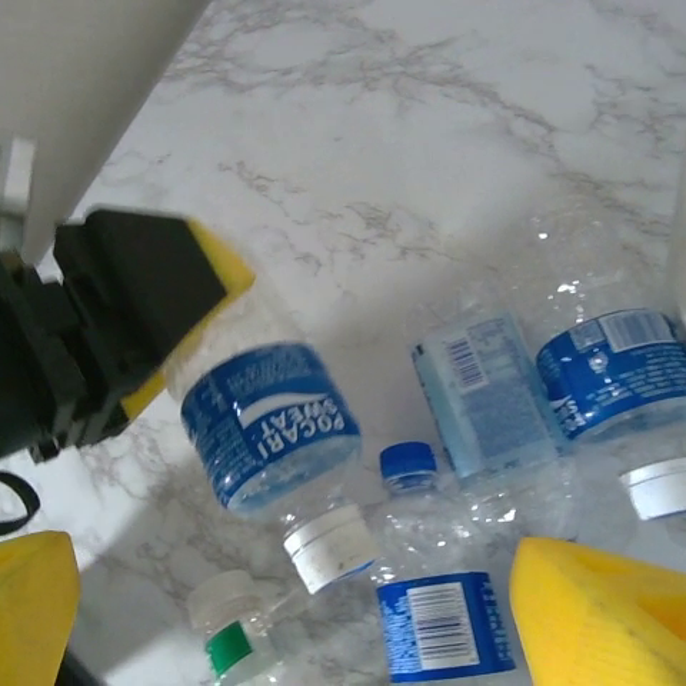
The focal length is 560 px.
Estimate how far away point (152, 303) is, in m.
0.192
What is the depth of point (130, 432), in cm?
42.7
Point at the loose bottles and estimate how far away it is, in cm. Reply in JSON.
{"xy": [478, 415], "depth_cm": 27.3}
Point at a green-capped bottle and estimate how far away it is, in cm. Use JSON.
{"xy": [223, 650], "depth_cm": 29.7}
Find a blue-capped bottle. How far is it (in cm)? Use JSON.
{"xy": [442, 600], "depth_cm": 25.1}
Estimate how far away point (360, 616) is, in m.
0.314
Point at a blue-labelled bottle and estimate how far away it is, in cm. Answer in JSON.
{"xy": [620, 372], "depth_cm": 24.6}
